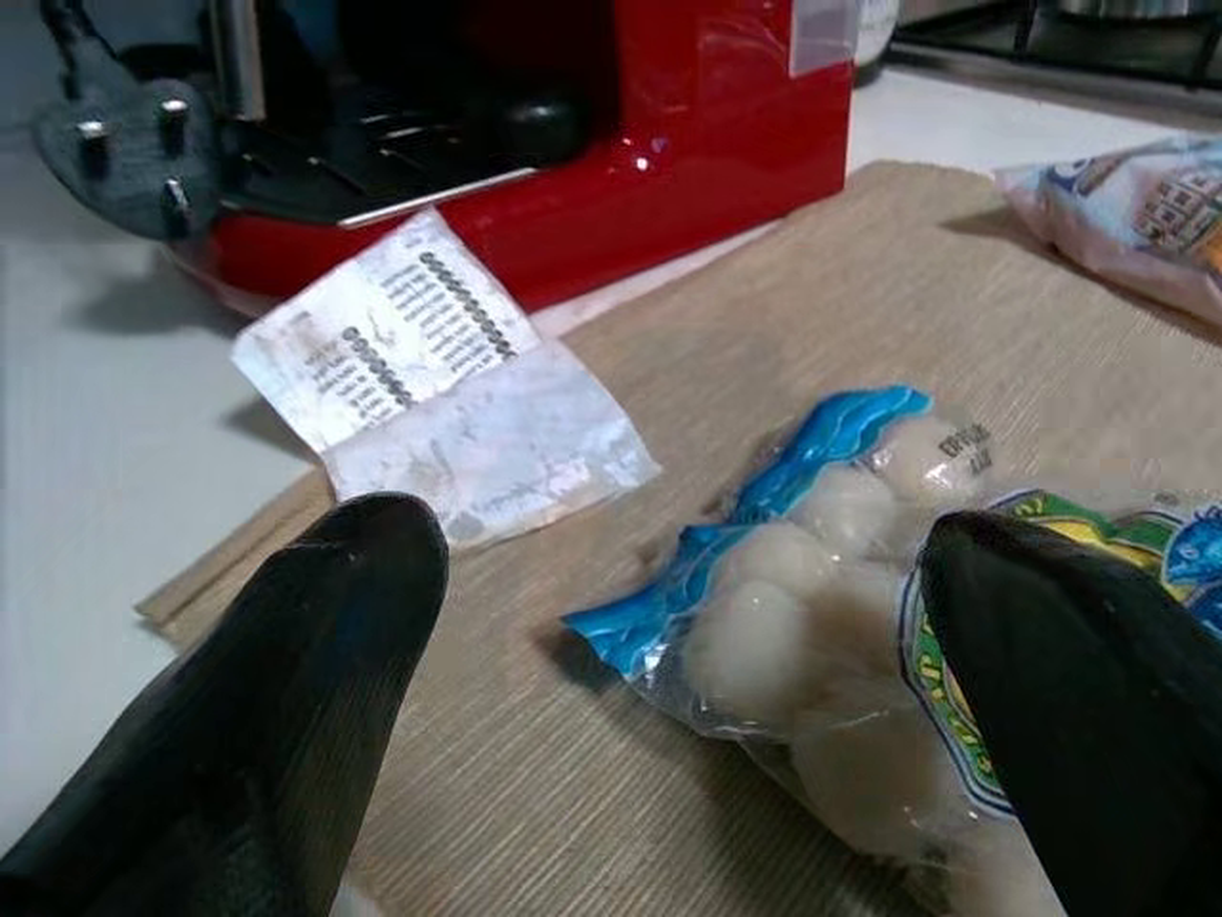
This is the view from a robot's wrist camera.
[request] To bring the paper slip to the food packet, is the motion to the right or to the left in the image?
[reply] right
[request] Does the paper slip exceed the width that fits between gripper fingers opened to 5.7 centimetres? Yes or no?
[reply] No
